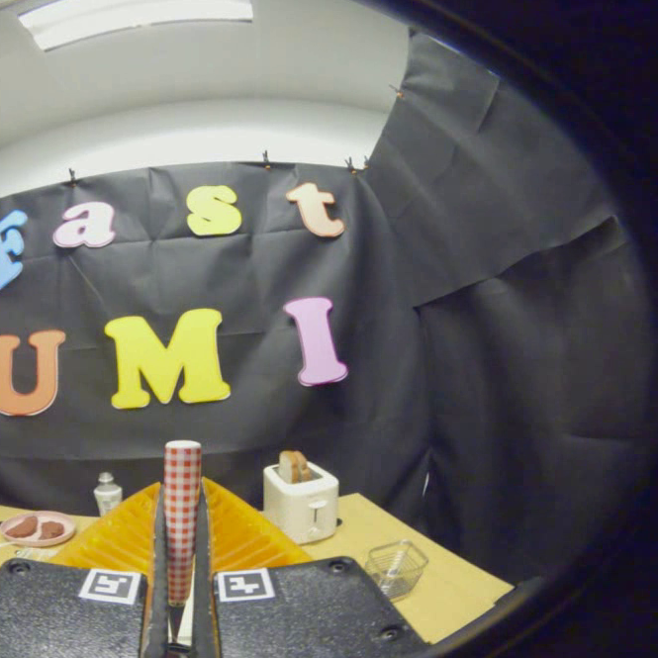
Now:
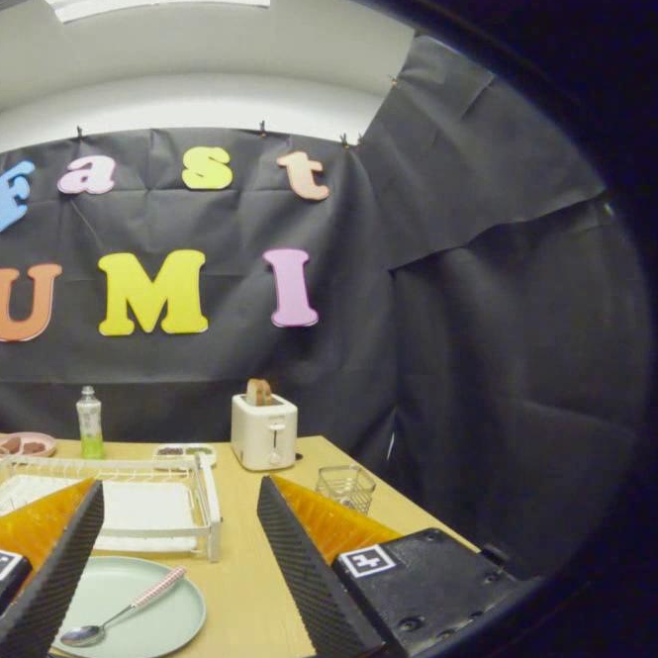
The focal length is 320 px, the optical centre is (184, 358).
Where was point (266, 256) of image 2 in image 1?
[287, 308]
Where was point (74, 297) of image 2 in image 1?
[82, 367]
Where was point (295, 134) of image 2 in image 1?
[300, 162]
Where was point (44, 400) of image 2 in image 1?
[58, 477]
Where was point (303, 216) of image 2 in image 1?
[321, 257]
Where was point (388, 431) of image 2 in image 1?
[422, 473]
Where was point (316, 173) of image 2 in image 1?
[328, 206]
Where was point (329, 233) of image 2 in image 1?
[350, 273]
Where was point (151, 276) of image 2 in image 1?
[164, 341]
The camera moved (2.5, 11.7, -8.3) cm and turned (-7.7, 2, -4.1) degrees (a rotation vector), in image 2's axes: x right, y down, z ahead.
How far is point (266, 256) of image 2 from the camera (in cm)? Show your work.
In image 1: (287, 308)
Lens distortion: too large to triangulate
Estimated depth ~ 105.8 cm
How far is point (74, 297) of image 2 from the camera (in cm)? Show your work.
In image 1: (82, 367)
Lens distortion: too large to triangulate
Estimated depth ~ 105.7 cm
